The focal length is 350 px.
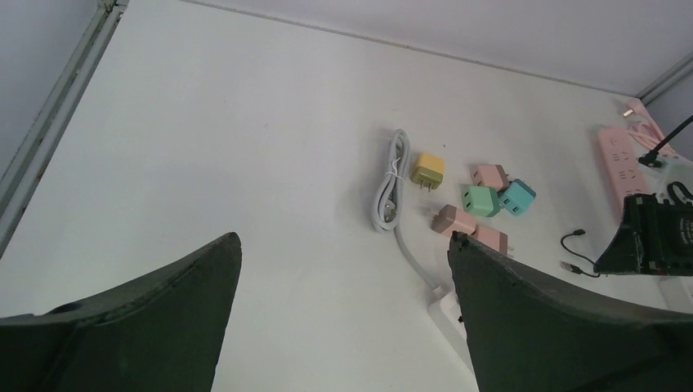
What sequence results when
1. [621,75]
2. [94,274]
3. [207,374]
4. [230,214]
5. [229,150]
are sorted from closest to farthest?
[207,374] < [94,274] < [230,214] < [229,150] < [621,75]

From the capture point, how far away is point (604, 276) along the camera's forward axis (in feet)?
1.733

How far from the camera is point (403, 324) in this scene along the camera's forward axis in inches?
16.29

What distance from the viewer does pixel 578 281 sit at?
1.677 ft

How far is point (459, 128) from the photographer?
61.2 centimetres

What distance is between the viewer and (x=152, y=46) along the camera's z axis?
1.730 feet

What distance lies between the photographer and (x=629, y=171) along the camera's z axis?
62.1 centimetres

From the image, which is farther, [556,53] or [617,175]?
[556,53]

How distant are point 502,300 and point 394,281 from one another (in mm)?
349

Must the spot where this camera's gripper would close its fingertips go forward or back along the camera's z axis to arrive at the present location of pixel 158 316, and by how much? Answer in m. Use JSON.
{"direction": "back", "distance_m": 0.066}

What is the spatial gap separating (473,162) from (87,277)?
0.541 m

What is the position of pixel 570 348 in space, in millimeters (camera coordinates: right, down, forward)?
(43, 29, 68)

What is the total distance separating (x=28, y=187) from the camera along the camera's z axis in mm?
389

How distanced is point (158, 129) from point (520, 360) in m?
0.490

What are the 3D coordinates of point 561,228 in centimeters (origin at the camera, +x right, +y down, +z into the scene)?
(33.9, 4.9, 55.6)

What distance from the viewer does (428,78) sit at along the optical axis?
660 mm

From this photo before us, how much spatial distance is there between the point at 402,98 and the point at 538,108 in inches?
12.00

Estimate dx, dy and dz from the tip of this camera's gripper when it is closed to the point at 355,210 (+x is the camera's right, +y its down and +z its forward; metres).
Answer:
(0.011, 0.000, 0.325)

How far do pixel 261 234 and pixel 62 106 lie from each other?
1.022 ft

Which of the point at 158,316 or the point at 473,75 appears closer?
the point at 158,316

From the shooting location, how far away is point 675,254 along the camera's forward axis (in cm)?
40.8

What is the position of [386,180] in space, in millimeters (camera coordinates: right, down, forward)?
(51, -23, 472)

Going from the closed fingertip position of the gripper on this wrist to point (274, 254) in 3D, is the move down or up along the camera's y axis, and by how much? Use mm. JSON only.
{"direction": "down", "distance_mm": 50}

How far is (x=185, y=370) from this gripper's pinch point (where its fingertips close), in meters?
0.075

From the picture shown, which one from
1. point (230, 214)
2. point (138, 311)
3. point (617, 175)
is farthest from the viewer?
point (617, 175)

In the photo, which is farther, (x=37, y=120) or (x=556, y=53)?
(x=556, y=53)

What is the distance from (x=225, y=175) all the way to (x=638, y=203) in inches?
20.64
